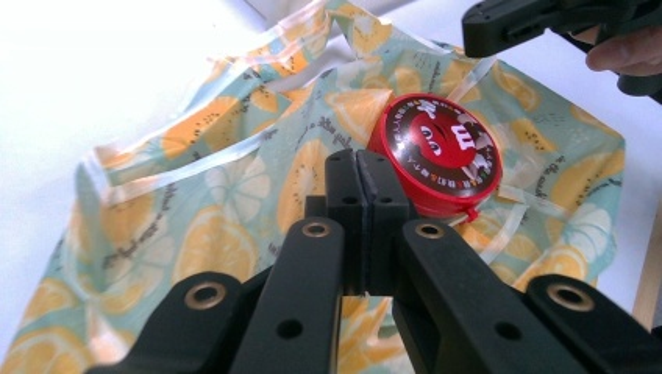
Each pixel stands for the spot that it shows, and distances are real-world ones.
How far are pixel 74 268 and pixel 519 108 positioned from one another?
0.246 meters

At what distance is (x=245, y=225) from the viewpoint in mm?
155

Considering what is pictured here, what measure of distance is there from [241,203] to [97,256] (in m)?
0.063

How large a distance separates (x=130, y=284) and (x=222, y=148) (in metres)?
0.075

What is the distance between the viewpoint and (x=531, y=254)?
0.200 metres

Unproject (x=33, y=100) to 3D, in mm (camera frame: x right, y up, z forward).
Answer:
(-178, 52, 201)

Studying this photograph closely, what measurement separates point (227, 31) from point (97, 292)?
218 mm

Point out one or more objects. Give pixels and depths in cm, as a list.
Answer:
- tin (442,153): 15.6 cm
- cloth (194,234): 13.9 cm

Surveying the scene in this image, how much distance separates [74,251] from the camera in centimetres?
13.9

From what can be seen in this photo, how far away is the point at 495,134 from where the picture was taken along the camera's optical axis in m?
0.212

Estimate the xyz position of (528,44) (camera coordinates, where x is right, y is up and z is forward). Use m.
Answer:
(0.231, 0.168, 0.394)

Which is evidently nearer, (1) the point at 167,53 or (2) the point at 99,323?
(2) the point at 99,323

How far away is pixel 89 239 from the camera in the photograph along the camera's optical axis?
14.1 cm

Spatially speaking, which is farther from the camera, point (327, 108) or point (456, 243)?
point (327, 108)

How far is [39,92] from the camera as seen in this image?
20.5 centimetres

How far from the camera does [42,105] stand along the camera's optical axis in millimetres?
201

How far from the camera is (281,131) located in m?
0.170
